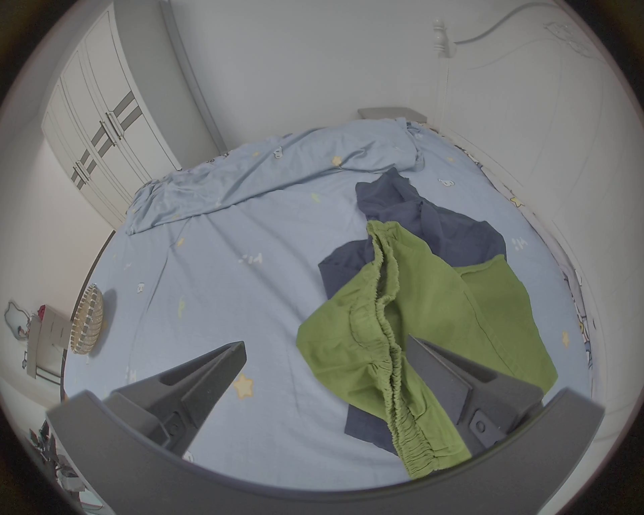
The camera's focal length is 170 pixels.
Query: Which object, the spot at pixel (347, 135) or the spot at pixel (427, 260), has more distance to the camera? Use a full sentence.
Result: Of the spot at pixel (347, 135) and the spot at pixel (427, 260), the more distant from the viewpoint is the spot at pixel (347, 135).
Query: How far is the spot at pixel (242, 116) from the spot at pixel (427, 260)? Use a full sentence.
Result: Measured in 3D, the distance from the spot at pixel (242, 116) to the spot at pixel (427, 260) is 158.6 centimeters.
Query: Say the depth of the spot at pixel (368, 334). Use a full sentence.
Result: From the viewpoint of this photo, the spot at pixel (368, 334) is 15.4 centimeters away.
Query: Is the spot at pixel (242, 116) nearer to the camera than the spot at pixel (411, 203), or the other way round? Use a full sentence.
Result: Of the spot at pixel (411, 203) and the spot at pixel (242, 116), the lower depth value goes to the spot at pixel (411, 203).
Query: distance from camera to the spot at pixel (480, 255)? Use a full sentence.
Result: The picture puts the spot at pixel (480, 255) at a depth of 24.3 centimeters.
Query: What's the z-distance of the spot at pixel (345, 136) from the camera? Use a full sentence.
Result: The picture puts the spot at pixel (345, 136) at a depth of 47.9 centimeters.
